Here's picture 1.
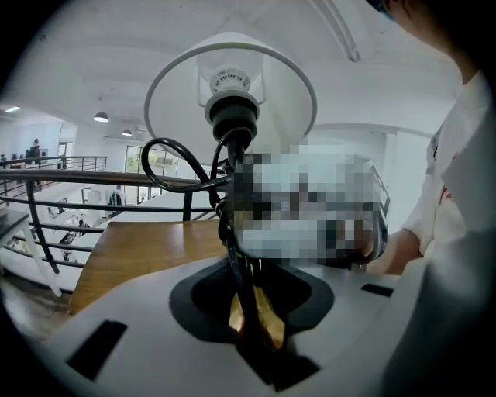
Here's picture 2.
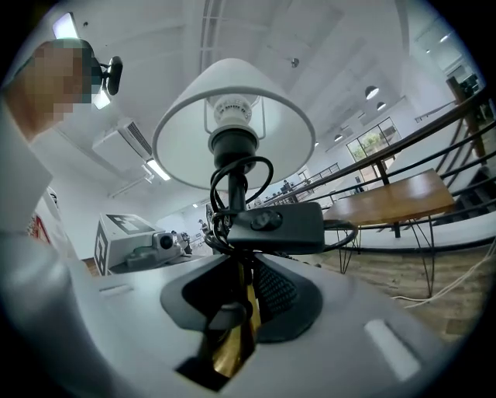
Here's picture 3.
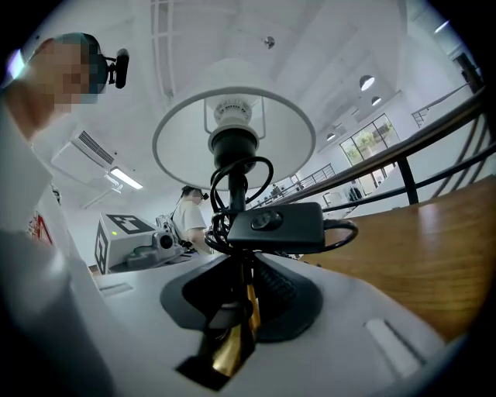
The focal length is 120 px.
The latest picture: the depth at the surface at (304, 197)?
approximately 0.96 m
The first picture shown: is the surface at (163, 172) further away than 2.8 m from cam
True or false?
true
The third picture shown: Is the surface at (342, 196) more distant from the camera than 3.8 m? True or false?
true
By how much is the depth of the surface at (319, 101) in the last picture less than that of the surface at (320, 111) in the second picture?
0.51 m
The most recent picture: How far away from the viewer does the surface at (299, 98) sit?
approximately 3.00 m
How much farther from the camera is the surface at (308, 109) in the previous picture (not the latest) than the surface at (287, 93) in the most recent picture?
0.87 m
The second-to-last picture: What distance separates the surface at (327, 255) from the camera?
approximately 1.33 m
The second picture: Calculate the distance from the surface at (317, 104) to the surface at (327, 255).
approximately 5.04 m
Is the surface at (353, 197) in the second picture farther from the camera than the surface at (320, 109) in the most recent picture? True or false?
false
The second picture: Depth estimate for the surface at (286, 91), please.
approximately 2.61 m
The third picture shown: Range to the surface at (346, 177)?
approximately 0.58 m
